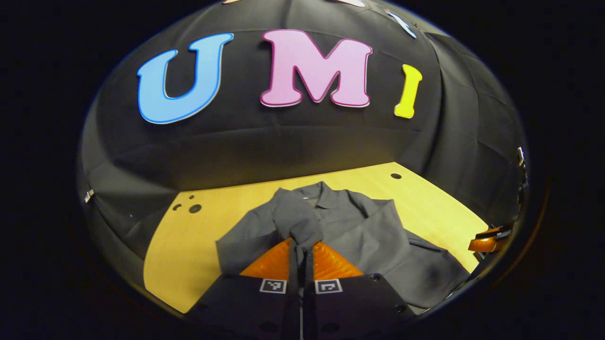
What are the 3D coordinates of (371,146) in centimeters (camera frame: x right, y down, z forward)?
(29.4, -13.2, 58.7)

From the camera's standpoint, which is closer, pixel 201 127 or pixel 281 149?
pixel 201 127

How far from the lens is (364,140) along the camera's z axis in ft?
1.83

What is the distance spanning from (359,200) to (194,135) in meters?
0.58

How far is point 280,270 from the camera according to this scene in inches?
3.25

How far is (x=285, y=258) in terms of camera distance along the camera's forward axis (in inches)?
3.96

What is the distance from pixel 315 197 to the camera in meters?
0.51

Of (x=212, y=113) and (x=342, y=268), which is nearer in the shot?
(x=342, y=268)

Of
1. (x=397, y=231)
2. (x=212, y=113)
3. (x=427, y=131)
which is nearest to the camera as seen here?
(x=397, y=231)

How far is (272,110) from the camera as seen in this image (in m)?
0.40

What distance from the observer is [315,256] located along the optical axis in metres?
0.10

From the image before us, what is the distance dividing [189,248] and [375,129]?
2.551 ft

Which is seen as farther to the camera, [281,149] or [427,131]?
[427,131]

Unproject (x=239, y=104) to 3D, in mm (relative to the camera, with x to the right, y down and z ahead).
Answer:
(-177, -223, 361)

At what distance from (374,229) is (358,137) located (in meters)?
0.38

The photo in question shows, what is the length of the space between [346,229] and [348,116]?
1.328 ft

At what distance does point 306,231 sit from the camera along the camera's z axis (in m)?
0.15

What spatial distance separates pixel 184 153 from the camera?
40.1cm

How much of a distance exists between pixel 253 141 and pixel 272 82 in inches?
8.46

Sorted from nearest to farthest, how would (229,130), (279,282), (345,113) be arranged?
(279,282) < (229,130) < (345,113)

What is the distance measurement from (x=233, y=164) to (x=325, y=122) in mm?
355

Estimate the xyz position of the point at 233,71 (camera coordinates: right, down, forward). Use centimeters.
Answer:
(-18.7, -31.6, 28.9)

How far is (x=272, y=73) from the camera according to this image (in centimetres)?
32.4
